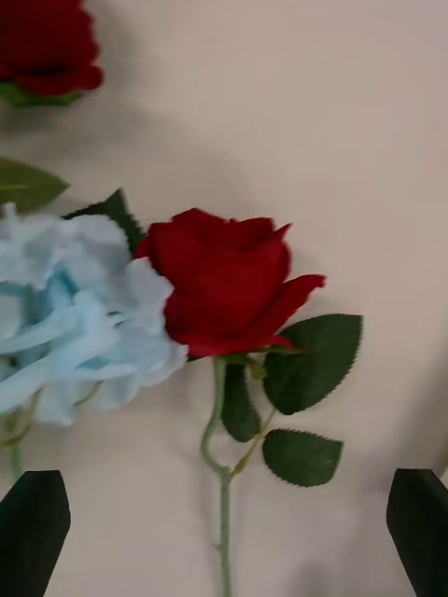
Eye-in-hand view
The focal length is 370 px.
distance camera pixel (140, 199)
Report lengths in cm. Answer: approx. 19.2 cm
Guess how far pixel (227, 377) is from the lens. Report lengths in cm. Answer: approx. 21.3 cm
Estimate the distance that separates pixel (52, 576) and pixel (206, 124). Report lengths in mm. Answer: approx. 308 mm
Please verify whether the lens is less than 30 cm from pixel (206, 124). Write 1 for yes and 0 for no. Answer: 1
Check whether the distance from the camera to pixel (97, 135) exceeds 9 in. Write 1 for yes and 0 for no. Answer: 0
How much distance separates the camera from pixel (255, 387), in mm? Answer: approx. 221 mm
